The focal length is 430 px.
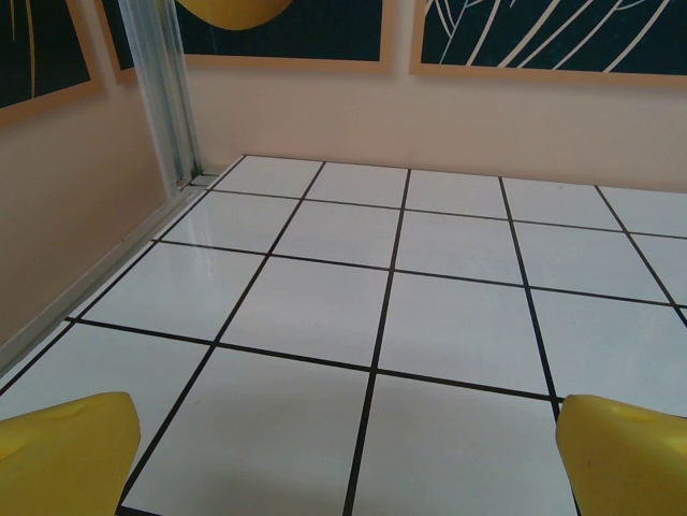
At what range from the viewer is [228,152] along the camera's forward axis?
526mm

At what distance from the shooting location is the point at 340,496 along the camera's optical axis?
7.42 inches

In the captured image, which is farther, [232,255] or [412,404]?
[232,255]

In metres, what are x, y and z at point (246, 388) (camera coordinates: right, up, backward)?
(-0.053, -0.071, -0.236)

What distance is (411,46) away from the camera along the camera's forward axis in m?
0.423

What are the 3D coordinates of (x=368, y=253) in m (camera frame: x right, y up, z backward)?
(0.022, 0.006, -0.347)

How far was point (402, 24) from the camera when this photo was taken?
0.414 metres

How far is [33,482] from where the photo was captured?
0.210ft

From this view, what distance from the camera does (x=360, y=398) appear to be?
0.760 ft

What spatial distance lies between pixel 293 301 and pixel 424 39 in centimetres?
29.8

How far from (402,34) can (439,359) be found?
327 millimetres

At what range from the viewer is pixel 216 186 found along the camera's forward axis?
450mm

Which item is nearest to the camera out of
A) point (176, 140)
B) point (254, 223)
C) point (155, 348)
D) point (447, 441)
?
point (447, 441)

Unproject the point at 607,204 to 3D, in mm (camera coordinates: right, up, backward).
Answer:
(263, 55, -417)

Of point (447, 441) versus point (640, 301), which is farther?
point (640, 301)

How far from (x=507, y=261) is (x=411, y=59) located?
23.3 cm

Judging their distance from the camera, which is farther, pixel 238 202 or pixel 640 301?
pixel 238 202

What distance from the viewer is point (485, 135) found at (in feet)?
1.499

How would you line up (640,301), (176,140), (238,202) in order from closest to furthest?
(640,301)
(238,202)
(176,140)

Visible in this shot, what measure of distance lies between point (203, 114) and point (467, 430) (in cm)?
45.2

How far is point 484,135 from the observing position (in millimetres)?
457

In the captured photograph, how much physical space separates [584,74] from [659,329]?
0.263m

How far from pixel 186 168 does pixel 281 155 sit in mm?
120
